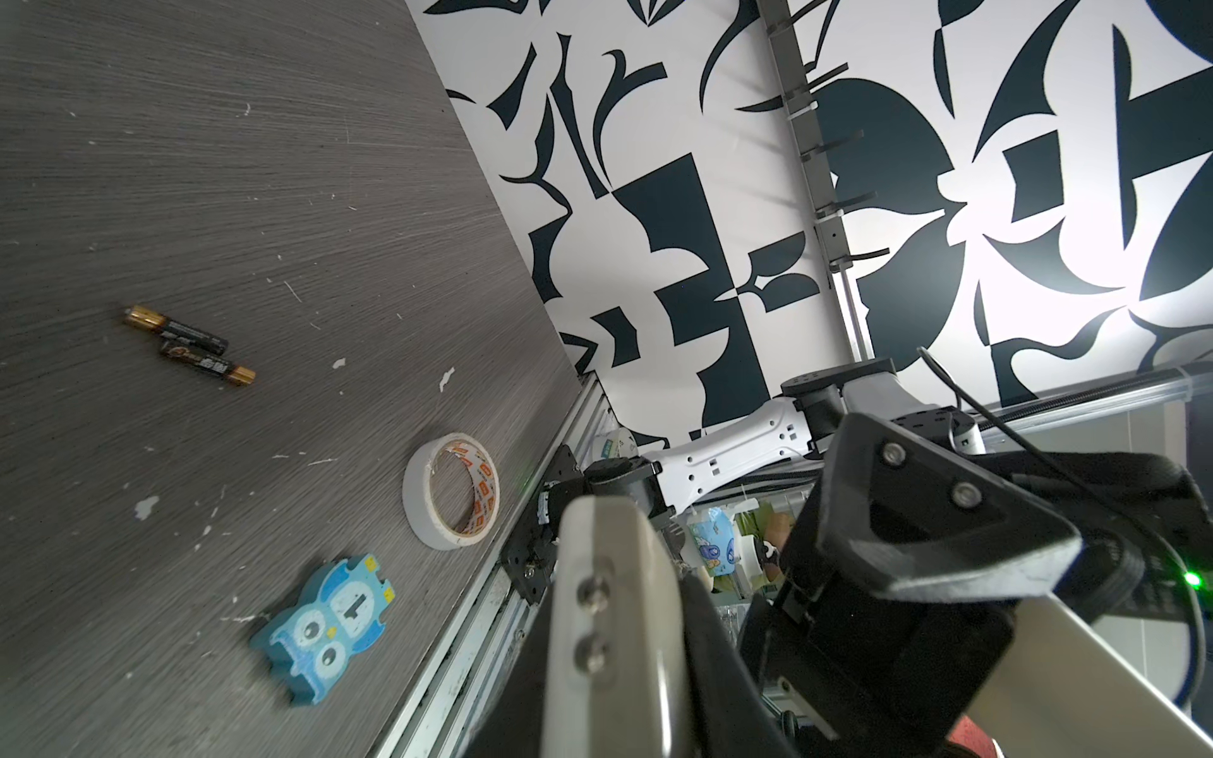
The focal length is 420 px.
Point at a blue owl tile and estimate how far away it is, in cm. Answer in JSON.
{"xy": [330, 627], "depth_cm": 25.3}
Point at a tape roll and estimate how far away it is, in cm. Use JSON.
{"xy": [436, 532], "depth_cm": 34.0}
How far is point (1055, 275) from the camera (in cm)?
59.8
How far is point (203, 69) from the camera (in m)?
0.297
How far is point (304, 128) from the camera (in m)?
0.360
